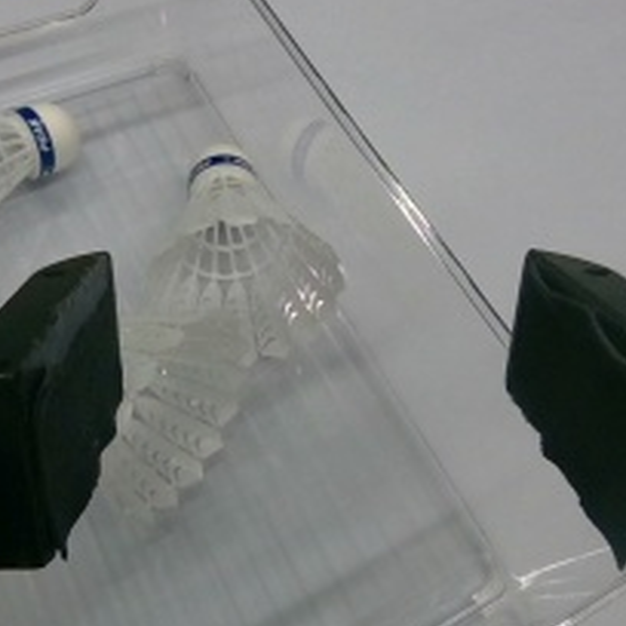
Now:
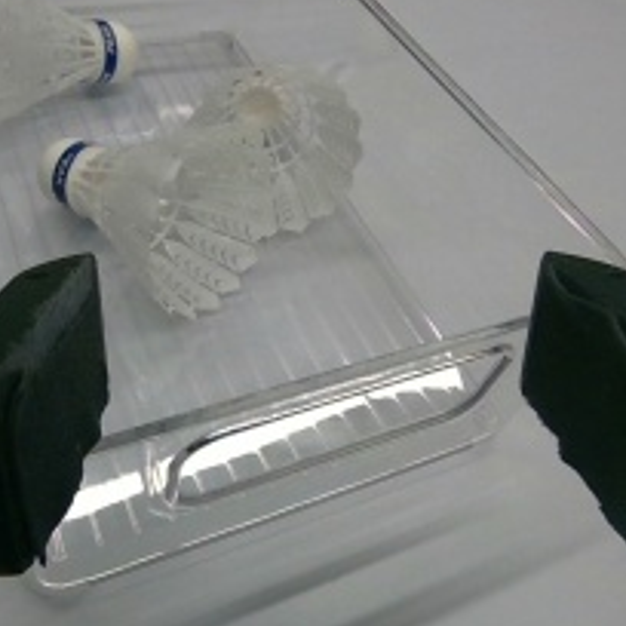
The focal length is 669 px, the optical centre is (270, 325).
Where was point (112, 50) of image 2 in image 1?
[46, 147]
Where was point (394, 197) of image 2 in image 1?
[385, 274]
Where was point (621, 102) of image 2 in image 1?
out of view
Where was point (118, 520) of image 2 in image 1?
out of view
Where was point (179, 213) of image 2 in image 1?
[147, 364]
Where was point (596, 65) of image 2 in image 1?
[614, 22]
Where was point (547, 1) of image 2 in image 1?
out of view
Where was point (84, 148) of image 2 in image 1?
hidden
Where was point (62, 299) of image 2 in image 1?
on the gripper
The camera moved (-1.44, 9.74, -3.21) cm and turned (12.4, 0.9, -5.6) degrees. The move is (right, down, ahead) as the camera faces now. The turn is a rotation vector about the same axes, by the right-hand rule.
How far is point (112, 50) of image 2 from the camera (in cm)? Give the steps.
In image 1: (46, 147)
Lens distortion: small
Without the rotation = (46, 147) rotated by (-12.4, -0.9, 5.6) degrees = (54, 274)
Disparity in y = 274 - 50 = 224 px
Pixels from centre = 274 - 325 = -51 px
Depth = (focal length × move down - pixels from centre × move ahead) / disparity = (669 × 9.74 - (-51) × (-3.21)) / 224 = (6516.06 - 163.71) / 224 = 6352.35 / 224 = 28.4 cm
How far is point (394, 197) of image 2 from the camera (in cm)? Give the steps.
In image 1: (385, 274)
Lens distortion: small
Without the rotation = (385, 274) rotated by (-12.4, -0.9, 5.6) degrees = (372, 430)
Disparity in y = 430 - 197 = 233 px
Pixels from centre = 430 - 325 = 105 px
Depth = (focal length × move down - pixels from centre × move ahead) / disparity = (669 × 9.74 - 105 × (-3.21)) / 233 = (6516.06 - (-337.05)) / 233 = 6853.11 / 233 = 29.4 cm
